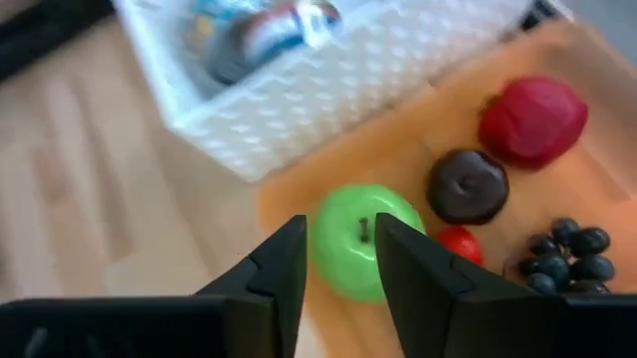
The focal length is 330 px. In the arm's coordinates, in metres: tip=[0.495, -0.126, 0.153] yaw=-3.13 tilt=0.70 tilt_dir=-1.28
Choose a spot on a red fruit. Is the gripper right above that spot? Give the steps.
Red fruit: at (532, 119)
Going straight down, the gripper lands at: (369, 254)
Offset right in the image ≈ 0.109 m
Offset up in the image ≈ 0.085 m
Image right, in the arm's axes = (cos(yaw), sin(yaw)) = (cos(-3.13), sin(-3.13)) = (-1.000, -0.012)
Image up, in the arm's axes = (-sin(yaw), cos(yaw)) = (0.012, -1.000)
Move = offset right × image right + offset up × image up = 0.109 × (-1.000, -0.012) + 0.085 × (0.012, -1.000) = (-0.108, -0.086) m
Target = tip + move = (0.495, -0.126) + (-0.108, -0.086) = (0.387, -0.212) m
Length of the move = √((-0.108)² + (-0.086)²) = 0.138 m
Lined up (within 0.02 m)? 0.138 ≥ 0.02, so no
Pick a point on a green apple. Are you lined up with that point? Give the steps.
Green apple: at (353, 254)
Going straight down, the gripper lands at: (369, 254)
Offset right in the image ≈ -0.010 m
Offset up in the image ≈ 0.000 m
Image right, in the arm's axes = (cos(yaw), sin(yaw)) = (cos(-3.13), sin(-3.13)) = (-1.000, -0.012)
Image up, in the arm's axes = (-sin(yaw), cos(yaw)) = (0.012, -1.000)
Move = offset right × image right + offset up × image up = -0.010 × (-1.000, -0.012) + 0.000 × (0.012, -1.000) = (0.010, 0.000) m
Target = tip + move = (0.495, -0.126) + (0.010, 0.000) = (0.505, -0.126) m
Length of the move = √(0.010² + 0.000²) = 0.010 m
Lined up (within 0.02 m)? 0.010 < 0.02, so yes
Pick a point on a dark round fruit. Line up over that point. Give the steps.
Dark round fruit: at (468, 186)
Going straight down, the gripper lands at: (369, 254)
Offset right in the image ≈ 0.066 m
Offset up in the image ≈ 0.044 m
Image right, in the arm's axes = (cos(yaw), sin(yaw)) = (cos(-3.13), sin(-3.13)) = (-1.000, -0.012)
Image up, in the arm's axes = (-sin(yaw), cos(yaw)) = (0.012, -1.000)
Move = offset right × image right + offset up × image up = 0.066 × (-1.000, -0.012) + 0.044 × (0.012, -1.000) = (-0.065, -0.045) m
Target = tip + move = (0.495, -0.126) + (-0.065, -0.045) = (0.430, -0.171) m
Length of the move = √((-0.065)² + (-0.045)²) = 0.079 m
Lined up before moving (within 0.02 m)? 0.079 ≥ 0.02, so no
